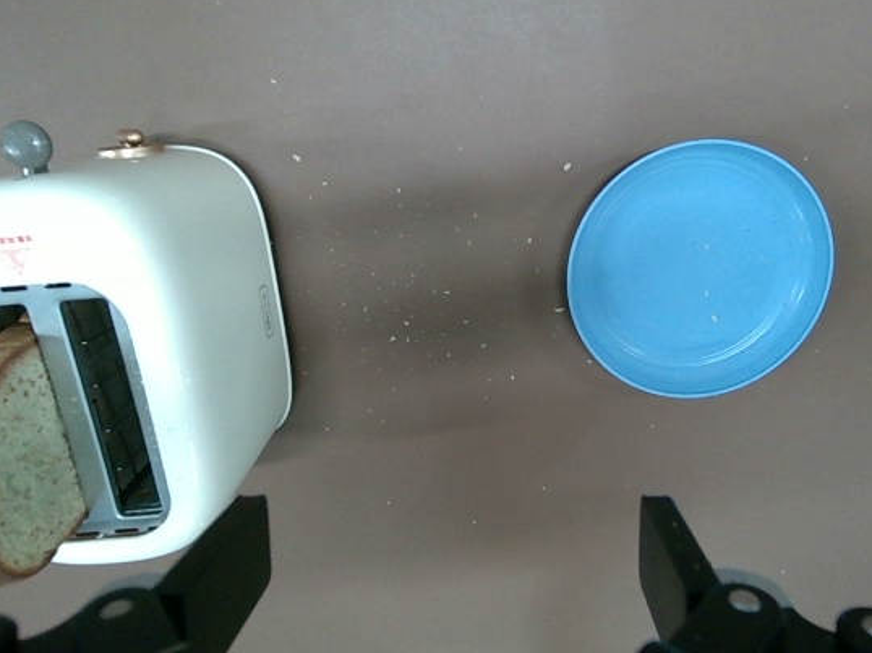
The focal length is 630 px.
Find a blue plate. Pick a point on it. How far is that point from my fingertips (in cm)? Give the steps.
Where the fingertips would meet: at (456, 508), depth ≈ 16.4 cm
Blue plate: at (702, 268), depth ≈ 48.0 cm
Forward = object depth − fingertip depth = 48.0 − 16.4 = 31.6 cm
Right of the fingertips ≈ 16.8 cm
Down from the fingertips ≈ -6.4 cm
Distance = √(forward² + right² + down²) = √(31.6² + 16.8² + (-6.4)²) = 36.4 cm
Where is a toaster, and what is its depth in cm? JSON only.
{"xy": [167, 297], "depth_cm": 32.8}
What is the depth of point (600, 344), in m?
0.485
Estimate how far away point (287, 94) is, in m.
0.445
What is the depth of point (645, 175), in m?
0.455
